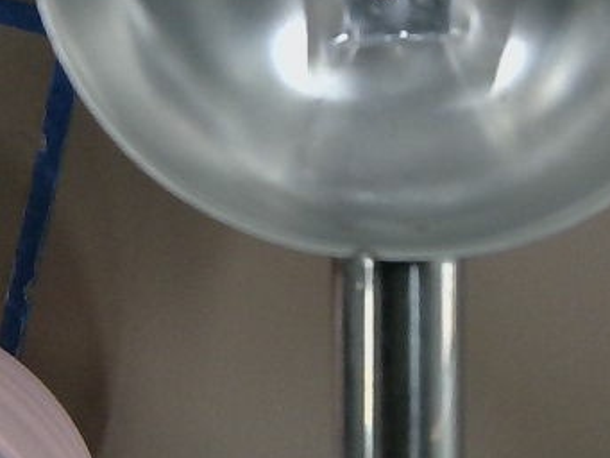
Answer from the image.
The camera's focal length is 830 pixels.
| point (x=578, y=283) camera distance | 0.32 m |
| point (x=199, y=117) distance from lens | 0.12 m |
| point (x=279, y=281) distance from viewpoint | 0.32 m |
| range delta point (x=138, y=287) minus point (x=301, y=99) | 0.20 m |
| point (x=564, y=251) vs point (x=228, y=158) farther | point (x=564, y=251) |
